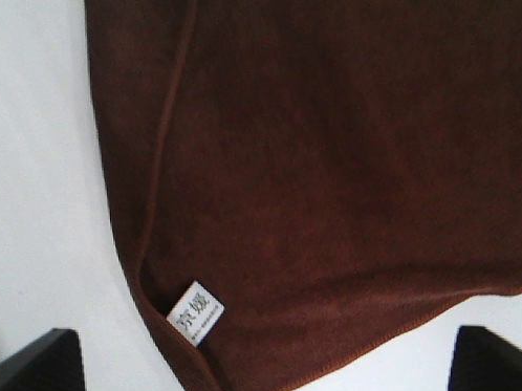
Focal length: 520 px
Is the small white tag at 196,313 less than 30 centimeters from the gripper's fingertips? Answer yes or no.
Yes
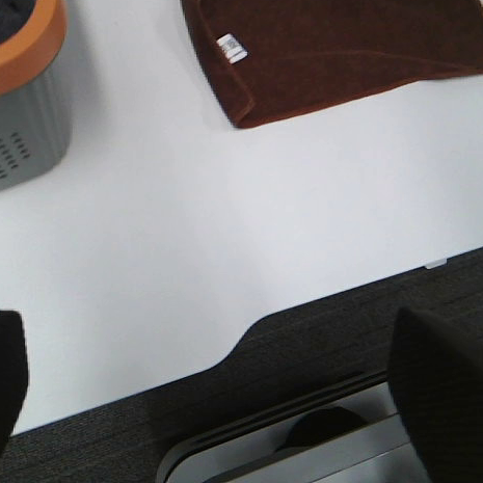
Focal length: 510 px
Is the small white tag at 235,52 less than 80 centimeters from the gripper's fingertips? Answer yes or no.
Yes
